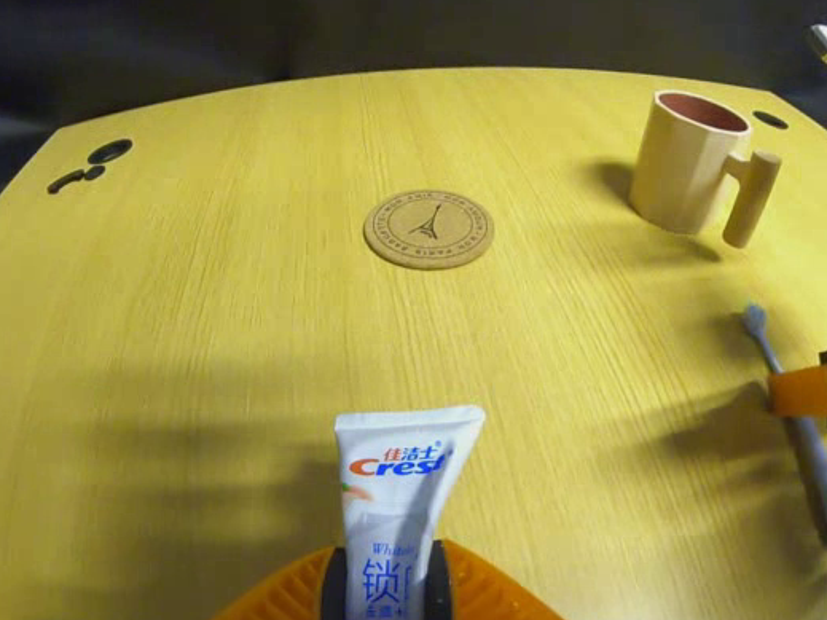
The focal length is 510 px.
Is the breadth of the round coaster at column 427, row 228 smaller than 20 cm? -> yes
What's the distance to the cup at column 690, row 161 from the camera position? A rough figure will do. -> 29 cm
whats closer to the camera the round-edged wooden table at column 139, row 381 or the toothpaste tube at column 402, row 494 -> the toothpaste tube
Check which of the round coaster at column 427, row 228 and the toothbrush at column 800, row 431 is farther from the camera. -> the round coaster
